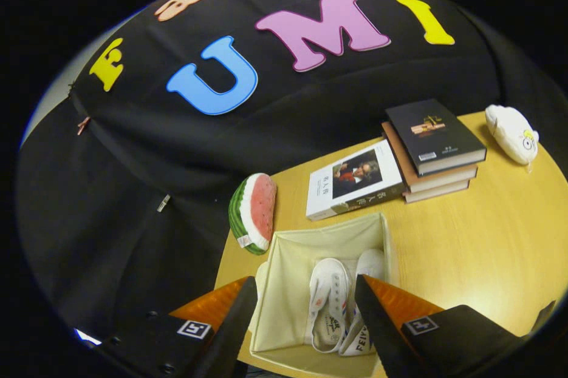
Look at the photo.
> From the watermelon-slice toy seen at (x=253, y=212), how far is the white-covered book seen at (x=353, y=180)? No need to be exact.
293 mm
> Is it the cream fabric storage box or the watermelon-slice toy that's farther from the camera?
The watermelon-slice toy
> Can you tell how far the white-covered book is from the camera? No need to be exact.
480 mm
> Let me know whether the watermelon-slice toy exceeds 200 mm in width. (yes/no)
No
